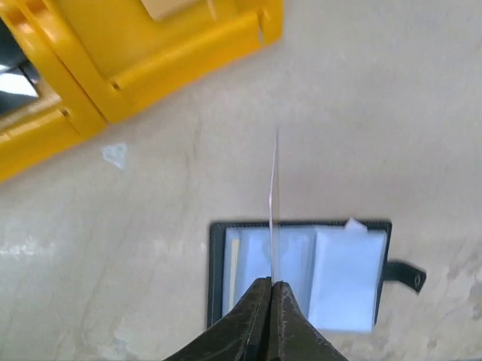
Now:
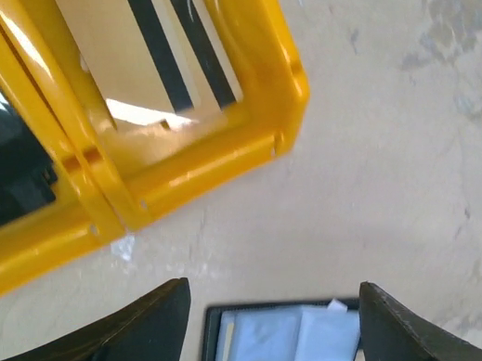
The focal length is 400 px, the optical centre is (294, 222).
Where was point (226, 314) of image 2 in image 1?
[230, 230]
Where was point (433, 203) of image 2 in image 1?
[463, 113]
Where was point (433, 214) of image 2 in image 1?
[464, 127]
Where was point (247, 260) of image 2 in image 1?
[250, 172]
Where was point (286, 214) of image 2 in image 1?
[290, 122]
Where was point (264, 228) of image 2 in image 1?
[266, 137]
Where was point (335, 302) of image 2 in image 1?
[353, 221]
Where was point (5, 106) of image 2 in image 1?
out of view
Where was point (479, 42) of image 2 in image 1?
out of view
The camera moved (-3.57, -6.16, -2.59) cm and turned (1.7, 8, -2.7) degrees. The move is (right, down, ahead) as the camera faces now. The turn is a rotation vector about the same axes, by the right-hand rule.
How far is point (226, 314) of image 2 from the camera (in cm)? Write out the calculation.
Match in image 1: (230, 230)
Lens distortion: small
Corrected for the turn = (230, 230) rotated by (-1.7, -8, 2.7) degrees = (170, 238)
Parallax in y = 238 - 314 = -76 px
Pixels from centre = 238 - 222 = 16 px
Depth = (focal length * move down - pixels from centre * move ahead) / parallax = (400 * (-6.16) - 16 * (-2.59)) / (-76) = (-2464 - (-41.44)) / (-76) = -2422.56 / (-76) = 31.9 cm
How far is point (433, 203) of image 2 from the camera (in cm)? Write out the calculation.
Match in image 1: (463, 113)
Lens distortion: small
Corrected for the turn = (463, 113) rotated by (-1.7, -8, 2.7) degrees = (404, 137)
Parallax in y = 137 - 203 = -66 px
Pixels from centre = 137 - 222 = -85 px
Depth = (focal length * move down - pixels from centre * move ahead) / parallax = (400 * (-6.16) - (-85) * (-2.59)) / (-66) = (-2464 - 220.15) / (-66) = -2684.15 / (-66) = 40.7 cm
